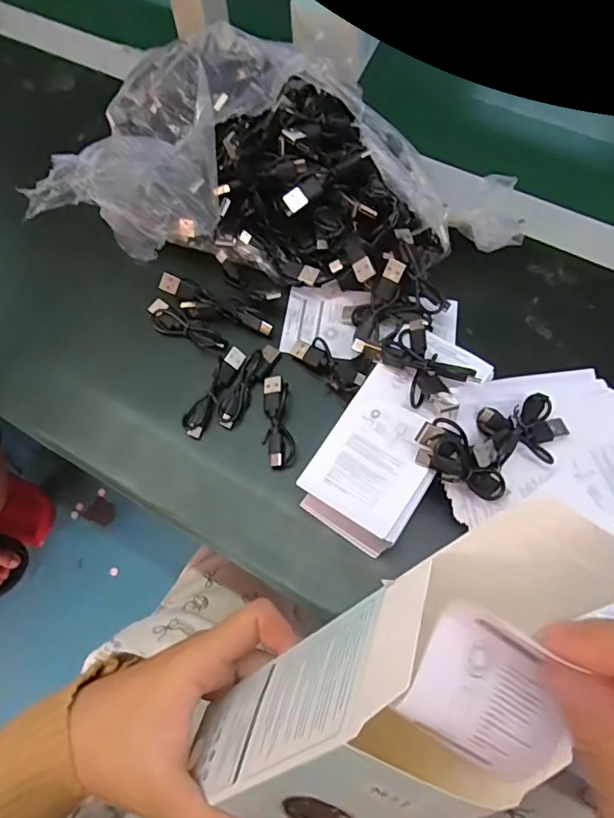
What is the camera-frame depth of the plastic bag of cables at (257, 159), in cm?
36.3
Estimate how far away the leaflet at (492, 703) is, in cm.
15.8
